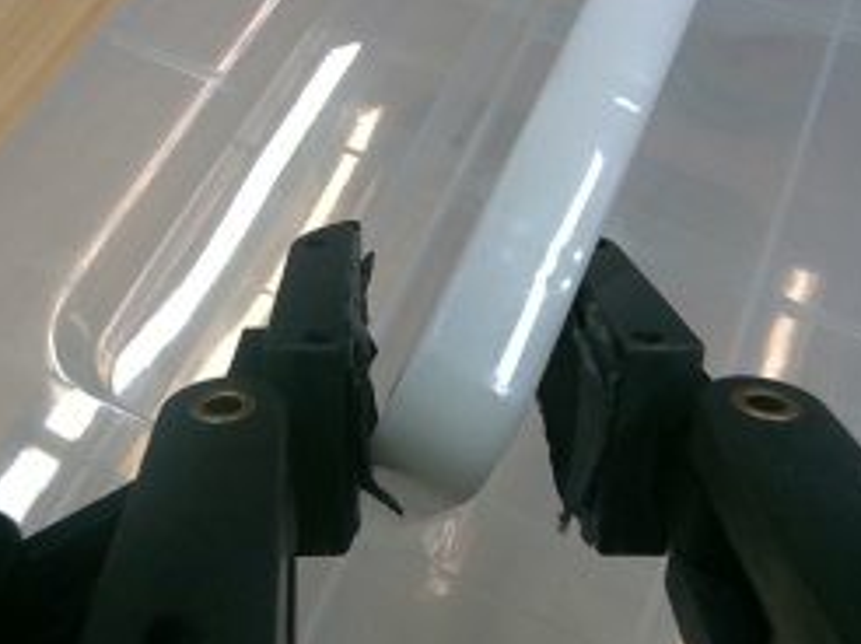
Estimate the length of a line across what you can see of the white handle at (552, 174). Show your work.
Actual size ~ 1.4 cm
Opposite edges: (512, 154), (609, 202)
Size in the image = sqrt((609 - 512)**2 + (202 - 154)**2) = 108 px
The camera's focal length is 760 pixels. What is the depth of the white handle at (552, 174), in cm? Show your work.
Depth = focal length * actual size / size in the image = 760 * 1.4 / 108 = 9.9 cm
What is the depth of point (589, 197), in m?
0.097
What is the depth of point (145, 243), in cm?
33.7
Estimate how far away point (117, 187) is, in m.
0.350
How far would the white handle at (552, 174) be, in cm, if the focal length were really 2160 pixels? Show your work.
Depth = focal length * actual size / size in the image = 2160 * 1.4 / 108 = 28.0 cm
